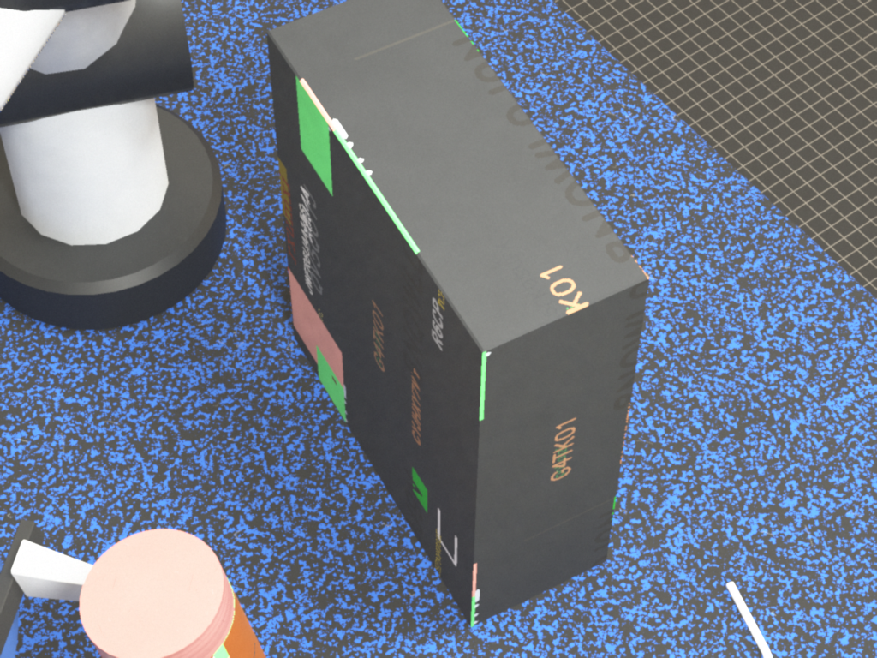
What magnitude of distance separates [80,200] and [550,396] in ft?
0.883

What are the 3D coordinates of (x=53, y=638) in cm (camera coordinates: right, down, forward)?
(-16.0, 12.9, 83.7)

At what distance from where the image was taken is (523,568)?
822 millimetres

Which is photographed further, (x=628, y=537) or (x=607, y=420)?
(x=628, y=537)

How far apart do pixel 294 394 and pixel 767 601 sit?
0.229 meters

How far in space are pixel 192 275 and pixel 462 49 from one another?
0.227 meters

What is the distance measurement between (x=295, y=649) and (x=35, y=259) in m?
0.217

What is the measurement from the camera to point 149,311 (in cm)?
92.3

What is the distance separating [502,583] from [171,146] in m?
0.272

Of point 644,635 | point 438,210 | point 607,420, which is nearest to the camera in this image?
point 438,210

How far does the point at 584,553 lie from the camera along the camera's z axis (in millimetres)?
841

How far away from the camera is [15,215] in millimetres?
922

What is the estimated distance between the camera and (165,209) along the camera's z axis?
0.924m

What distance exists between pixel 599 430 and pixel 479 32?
337mm

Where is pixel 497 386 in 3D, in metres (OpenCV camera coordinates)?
(0.020, 0.020, 0.698)

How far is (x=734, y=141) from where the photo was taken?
221.9 centimetres

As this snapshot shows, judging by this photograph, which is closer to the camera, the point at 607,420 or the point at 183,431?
the point at 607,420

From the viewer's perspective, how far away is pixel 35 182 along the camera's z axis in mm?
883

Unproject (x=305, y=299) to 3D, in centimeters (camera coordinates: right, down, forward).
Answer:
(-5.8, -1.3, 87.5)

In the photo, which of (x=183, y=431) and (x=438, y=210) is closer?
(x=438, y=210)

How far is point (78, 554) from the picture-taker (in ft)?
2.821

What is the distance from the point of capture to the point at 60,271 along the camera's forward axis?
0.904m

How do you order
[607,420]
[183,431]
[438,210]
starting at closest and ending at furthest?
[438,210] → [607,420] → [183,431]
